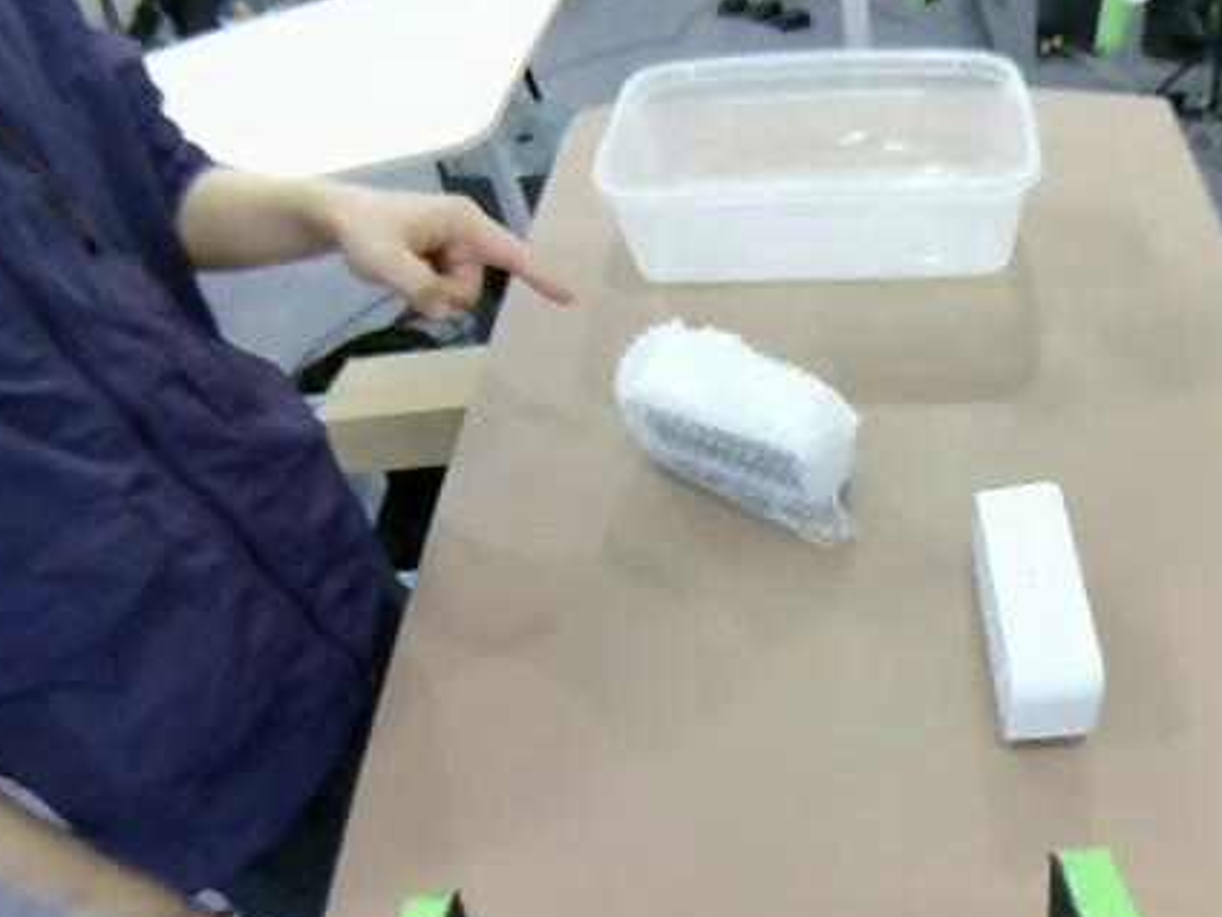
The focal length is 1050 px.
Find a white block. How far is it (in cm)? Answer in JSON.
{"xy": [1033, 589], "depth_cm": 52.6}
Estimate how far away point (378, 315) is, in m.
2.259
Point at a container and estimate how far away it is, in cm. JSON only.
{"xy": [808, 148], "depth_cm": 86.5}
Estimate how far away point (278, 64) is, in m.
1.208
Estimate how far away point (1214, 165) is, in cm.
221.4
